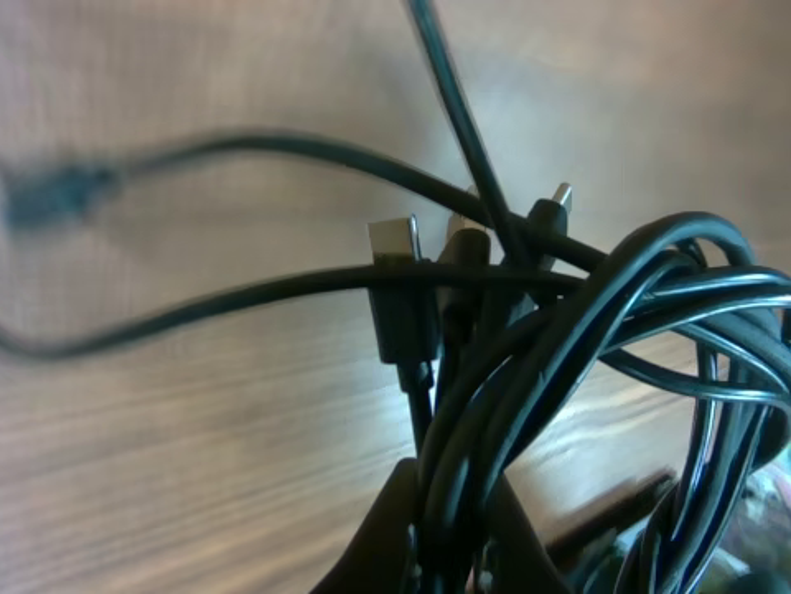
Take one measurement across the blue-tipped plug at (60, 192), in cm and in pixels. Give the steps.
Physical size ≈ 1.7 cm
Endpoints: (56, 166), (66, 221)
Size in the image = sqrt((66 - 56)^2 + (221 - 166)^2) = 56 px
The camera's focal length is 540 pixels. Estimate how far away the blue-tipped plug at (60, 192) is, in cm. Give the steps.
Distance = focal length * physical size / size in the image = 540 * 1.7 / 56 = 16.4 cm
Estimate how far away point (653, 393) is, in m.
0.451
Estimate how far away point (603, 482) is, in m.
0.446
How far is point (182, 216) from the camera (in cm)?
19.1
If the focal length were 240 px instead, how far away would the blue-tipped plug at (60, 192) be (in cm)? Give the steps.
Distance = focal length * physical size / size in the image = 240 * 1.7 / 56 = 7.3 cm
